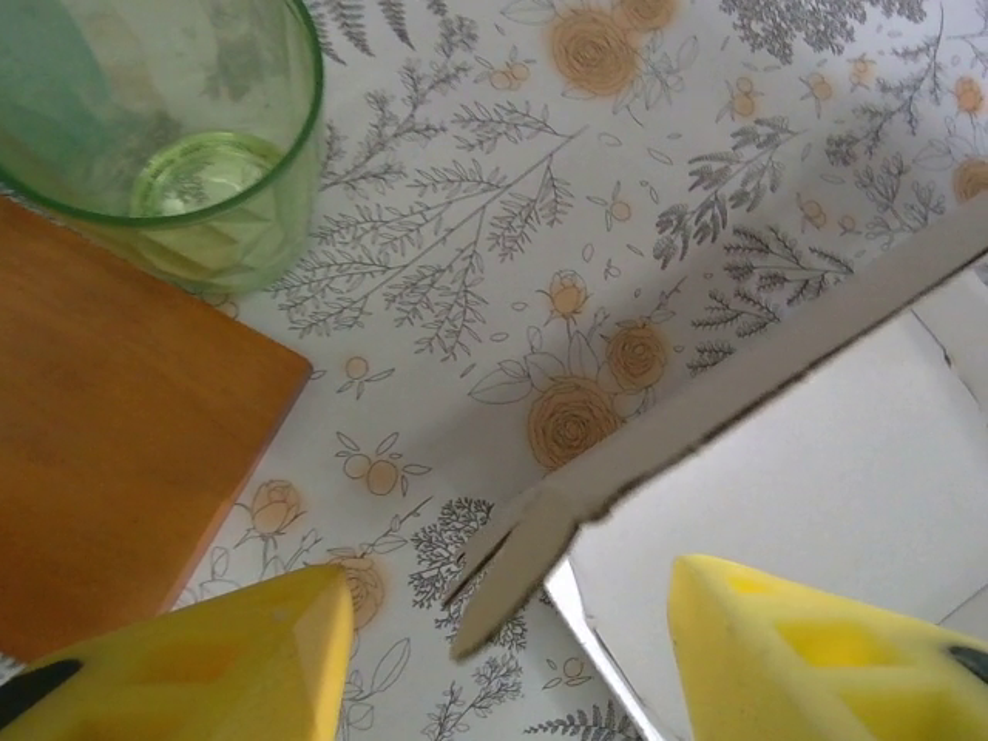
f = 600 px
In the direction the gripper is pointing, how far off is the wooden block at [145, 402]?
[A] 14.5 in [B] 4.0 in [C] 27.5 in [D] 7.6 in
[B] 4.0 in
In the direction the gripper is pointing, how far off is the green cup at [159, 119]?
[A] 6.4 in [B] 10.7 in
[A] 6.4 in
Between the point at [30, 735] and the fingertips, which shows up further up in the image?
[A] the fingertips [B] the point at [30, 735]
[A] the fingertips
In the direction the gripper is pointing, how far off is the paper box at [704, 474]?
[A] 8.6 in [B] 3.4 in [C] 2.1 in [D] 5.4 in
[D] 5.4 in
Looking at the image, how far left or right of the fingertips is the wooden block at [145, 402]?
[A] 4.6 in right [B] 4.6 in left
[B] 4.6 in left
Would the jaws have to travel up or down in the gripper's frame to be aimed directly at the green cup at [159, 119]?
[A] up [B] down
[A] up
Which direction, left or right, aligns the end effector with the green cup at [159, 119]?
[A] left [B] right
[A] left
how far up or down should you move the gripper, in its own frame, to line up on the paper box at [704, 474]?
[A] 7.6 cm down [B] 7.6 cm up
[A] 7.6 cm down
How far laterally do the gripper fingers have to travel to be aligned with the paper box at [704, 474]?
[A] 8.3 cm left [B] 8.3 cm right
[B] 8.3 cm right
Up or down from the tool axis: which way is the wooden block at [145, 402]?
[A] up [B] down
[B] down
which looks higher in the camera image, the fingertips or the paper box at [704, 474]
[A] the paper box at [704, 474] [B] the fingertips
[A] the paper box at [704, 474]
